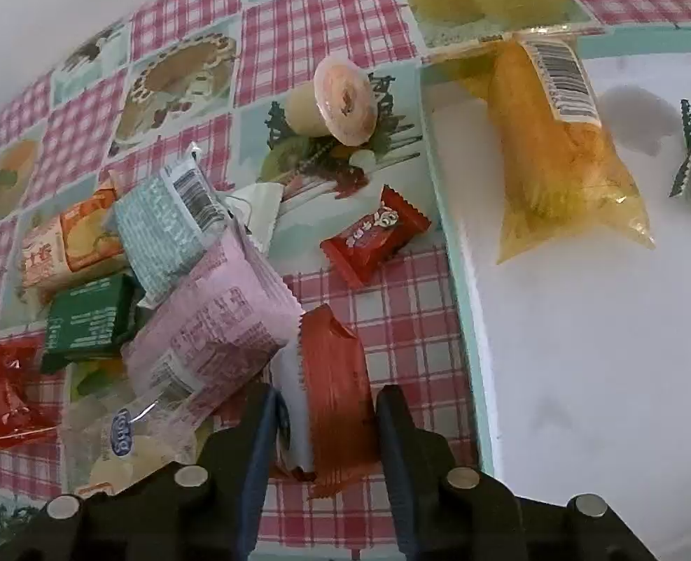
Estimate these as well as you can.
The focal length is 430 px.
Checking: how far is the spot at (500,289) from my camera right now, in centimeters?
Approximately 16.7 centimeters

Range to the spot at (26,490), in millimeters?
Approximately 207 millimeters

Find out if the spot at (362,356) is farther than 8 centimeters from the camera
Yes

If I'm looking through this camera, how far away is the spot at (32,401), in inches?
Approximately 8.8 inches

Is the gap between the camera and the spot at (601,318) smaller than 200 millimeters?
Yes

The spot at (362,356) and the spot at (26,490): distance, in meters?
Approximately 0.264 meters

